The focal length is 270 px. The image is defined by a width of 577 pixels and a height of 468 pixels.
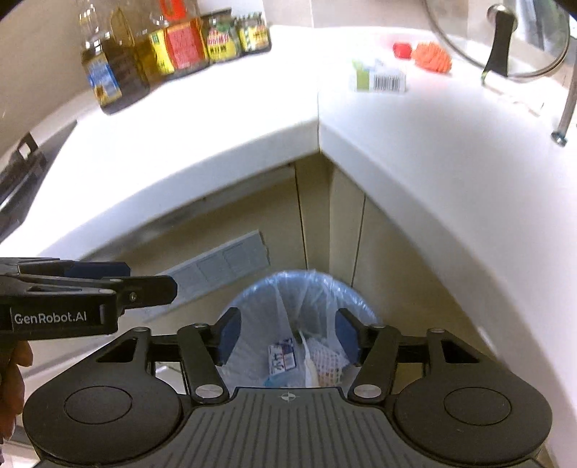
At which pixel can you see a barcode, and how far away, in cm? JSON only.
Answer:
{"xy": [380, 79], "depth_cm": 25.3}

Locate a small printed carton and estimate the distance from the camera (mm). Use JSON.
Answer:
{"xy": [281, 358], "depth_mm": 445}

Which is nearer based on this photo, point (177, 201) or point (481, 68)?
point (177, 201)

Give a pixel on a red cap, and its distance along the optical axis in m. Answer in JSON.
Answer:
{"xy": [402, 50], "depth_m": 0.360}

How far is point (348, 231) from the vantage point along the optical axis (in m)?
0.345

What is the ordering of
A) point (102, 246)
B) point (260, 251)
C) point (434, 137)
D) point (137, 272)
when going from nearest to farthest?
point (434, 137)
point (102, 246)
point (137, 272)
point (260, 251)

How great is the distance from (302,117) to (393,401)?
0.245 meters

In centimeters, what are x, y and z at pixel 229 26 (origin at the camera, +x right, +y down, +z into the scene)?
(-11.2, -45.0, 39.2)

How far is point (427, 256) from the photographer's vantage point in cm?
16.8

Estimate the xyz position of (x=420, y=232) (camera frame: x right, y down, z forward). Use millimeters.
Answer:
(91, -12, 166)

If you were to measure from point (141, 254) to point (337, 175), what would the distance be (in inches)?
9.73

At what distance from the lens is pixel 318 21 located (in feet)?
1.058

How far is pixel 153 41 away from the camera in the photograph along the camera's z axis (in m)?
0.358

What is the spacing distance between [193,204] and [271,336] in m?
0.299

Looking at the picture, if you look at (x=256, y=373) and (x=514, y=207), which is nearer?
(x=514, y=207)

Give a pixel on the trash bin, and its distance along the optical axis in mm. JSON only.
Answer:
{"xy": [299, 324], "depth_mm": 474}

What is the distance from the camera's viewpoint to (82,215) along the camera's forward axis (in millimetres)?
199

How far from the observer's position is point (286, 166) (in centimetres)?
28.4

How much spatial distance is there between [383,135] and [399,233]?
0.089m

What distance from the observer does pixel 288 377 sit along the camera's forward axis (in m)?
0.406

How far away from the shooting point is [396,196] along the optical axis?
176 mm
